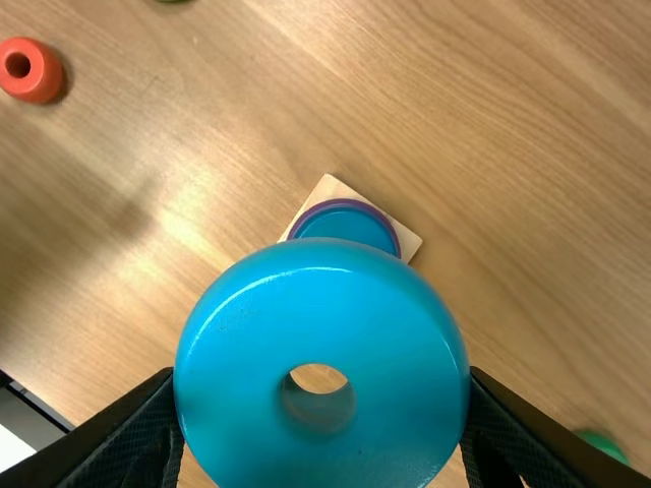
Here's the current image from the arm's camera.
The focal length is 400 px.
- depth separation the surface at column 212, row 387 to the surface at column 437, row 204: 21.4 cm
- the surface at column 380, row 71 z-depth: 28.5 cm
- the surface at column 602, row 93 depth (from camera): 28.3 cm
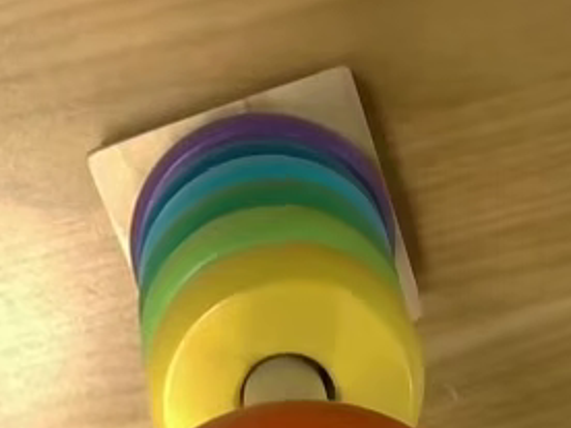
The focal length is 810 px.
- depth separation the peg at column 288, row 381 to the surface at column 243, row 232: 2.3 cm
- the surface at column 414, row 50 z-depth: 26.4 cm
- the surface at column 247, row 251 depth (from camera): 14.9 cm
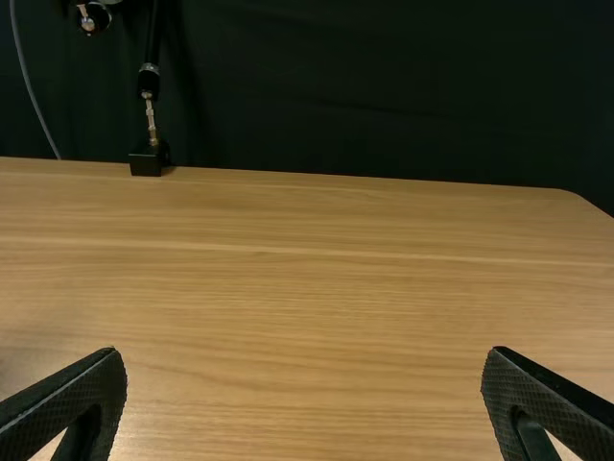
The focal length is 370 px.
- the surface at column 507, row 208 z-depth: 54.9 cm
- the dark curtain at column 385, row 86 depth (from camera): 63.4 cm
